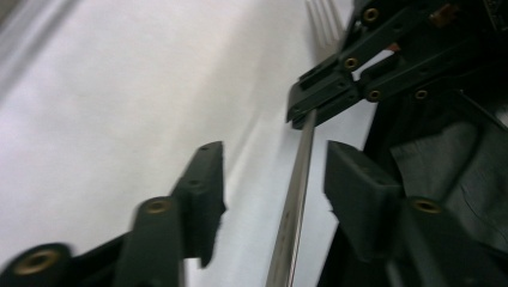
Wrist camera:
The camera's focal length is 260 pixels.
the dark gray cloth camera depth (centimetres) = 25.6
